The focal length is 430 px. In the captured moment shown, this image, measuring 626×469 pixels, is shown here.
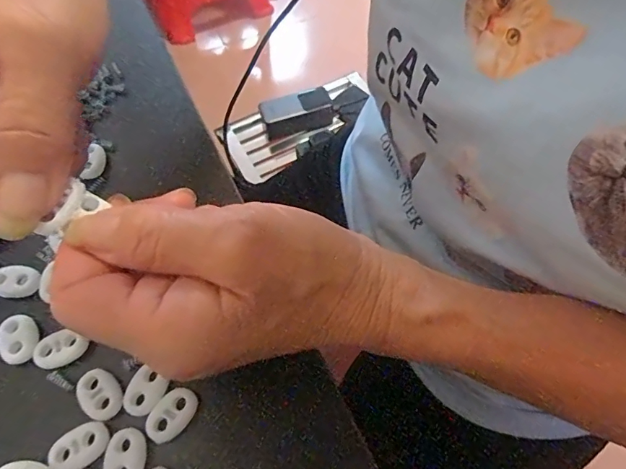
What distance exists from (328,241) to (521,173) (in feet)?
0.272

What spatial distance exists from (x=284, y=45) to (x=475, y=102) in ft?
5.129

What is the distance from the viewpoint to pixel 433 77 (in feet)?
0.634

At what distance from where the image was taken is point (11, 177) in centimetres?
14.3

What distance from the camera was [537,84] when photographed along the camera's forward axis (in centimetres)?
15.2

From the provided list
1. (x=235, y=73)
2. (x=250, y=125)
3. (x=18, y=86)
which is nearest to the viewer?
(x=18, y=86)

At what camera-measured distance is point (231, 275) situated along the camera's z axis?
136 millimetres

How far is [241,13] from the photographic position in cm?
140.9

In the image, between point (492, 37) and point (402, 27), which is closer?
point (492, 37)

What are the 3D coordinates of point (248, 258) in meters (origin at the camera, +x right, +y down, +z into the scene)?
(-0.020, 0.008, 0.137)

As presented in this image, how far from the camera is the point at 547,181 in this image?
154mm

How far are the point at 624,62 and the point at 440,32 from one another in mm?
77

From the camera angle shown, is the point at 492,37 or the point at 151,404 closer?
the point at 492,37

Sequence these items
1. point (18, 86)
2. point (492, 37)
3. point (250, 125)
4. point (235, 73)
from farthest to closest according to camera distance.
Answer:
point (235, 73) > point (250, 125) > point (492, 37) > point (18, 86)

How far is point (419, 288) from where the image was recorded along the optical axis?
0.159 m

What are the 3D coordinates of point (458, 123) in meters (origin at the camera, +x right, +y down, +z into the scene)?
(0.066, -0.050, 0.190)

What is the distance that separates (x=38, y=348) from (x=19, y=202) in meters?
0.087

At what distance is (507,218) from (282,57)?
1.574 metres

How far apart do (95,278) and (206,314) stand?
0.042 meters

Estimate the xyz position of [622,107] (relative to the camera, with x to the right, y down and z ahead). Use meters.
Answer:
(0.096, -0.040, 0.127)

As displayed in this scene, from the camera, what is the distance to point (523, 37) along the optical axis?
0.511ft

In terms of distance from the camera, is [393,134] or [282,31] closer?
[393,134]

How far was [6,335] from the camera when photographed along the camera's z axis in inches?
8.07
